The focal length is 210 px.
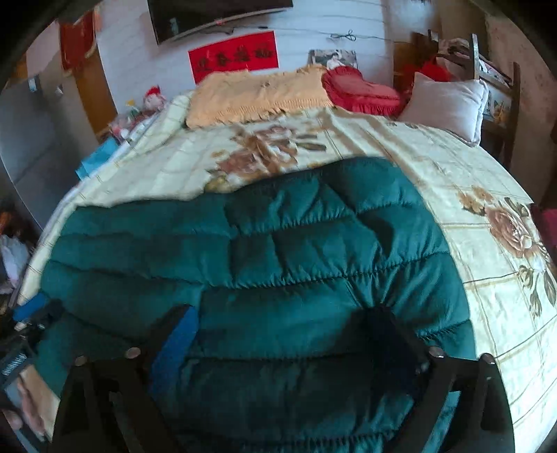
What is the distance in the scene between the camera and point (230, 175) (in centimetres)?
35.7

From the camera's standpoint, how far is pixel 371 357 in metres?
0.085

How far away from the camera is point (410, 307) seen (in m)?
0.089

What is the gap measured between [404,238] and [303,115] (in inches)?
32.55

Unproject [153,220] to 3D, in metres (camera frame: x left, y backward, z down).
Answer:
(0.106, -0.155, -0.023)

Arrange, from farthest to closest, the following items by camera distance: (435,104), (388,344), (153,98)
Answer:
(153,98) → (435,104) → (388,344)

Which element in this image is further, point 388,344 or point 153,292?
point 153,292

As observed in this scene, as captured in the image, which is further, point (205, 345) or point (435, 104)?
point (435, 104)

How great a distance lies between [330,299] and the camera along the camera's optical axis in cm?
10.0

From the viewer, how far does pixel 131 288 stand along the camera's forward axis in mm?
109

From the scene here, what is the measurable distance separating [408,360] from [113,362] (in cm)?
10.9

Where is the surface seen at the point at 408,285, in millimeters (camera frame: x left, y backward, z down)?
(-66, -95, 19)

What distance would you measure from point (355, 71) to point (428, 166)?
930mm

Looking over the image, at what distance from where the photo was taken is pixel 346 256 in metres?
0.109

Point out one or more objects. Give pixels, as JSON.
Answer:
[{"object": "wooden chair", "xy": [497, 70]}]

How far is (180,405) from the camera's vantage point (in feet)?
0.236

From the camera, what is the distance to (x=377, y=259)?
0.105 meters
